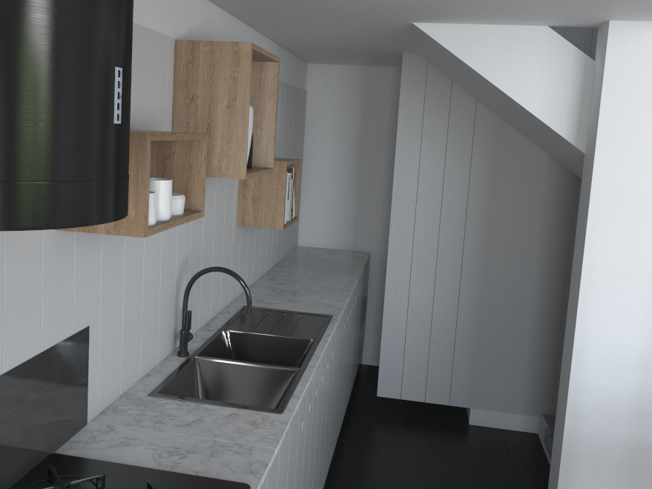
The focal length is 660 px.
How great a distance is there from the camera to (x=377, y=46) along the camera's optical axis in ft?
12.3

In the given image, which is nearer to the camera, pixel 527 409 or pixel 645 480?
pixel 645 480

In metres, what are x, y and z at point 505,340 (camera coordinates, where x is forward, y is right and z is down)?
(4.13, 1.11, 0.59)

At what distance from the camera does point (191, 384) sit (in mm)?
2453

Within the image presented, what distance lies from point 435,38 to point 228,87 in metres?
1.10

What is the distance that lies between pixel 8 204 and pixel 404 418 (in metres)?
3.67

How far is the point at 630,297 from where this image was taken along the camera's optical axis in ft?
9.23

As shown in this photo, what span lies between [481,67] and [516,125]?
0.93 m

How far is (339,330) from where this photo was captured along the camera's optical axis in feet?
10.7

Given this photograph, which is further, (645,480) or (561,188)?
(561,188)

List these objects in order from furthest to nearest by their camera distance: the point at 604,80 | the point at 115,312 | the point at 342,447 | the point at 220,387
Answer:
1. the point at 342,447
2. the point at 604,80
3. the point at 220,387
4. the point at 115,312

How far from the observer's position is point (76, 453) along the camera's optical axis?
1765mm

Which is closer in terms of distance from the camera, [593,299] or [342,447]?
[593,299]

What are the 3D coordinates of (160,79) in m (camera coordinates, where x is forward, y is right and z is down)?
(2.21, -0.57, -0.57)

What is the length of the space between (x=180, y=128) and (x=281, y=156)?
1.92m

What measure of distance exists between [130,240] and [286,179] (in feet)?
4.42

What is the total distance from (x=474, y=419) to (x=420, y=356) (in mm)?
517

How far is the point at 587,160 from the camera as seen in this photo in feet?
9.38

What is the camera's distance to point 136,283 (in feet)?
7.14

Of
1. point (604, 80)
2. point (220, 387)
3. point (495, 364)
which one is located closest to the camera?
point (220, 387)

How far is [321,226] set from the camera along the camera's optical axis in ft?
16.7

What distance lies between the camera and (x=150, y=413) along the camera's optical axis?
6.67ft

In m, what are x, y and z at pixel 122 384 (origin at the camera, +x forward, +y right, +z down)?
(2.15, -0.67, 0.46)
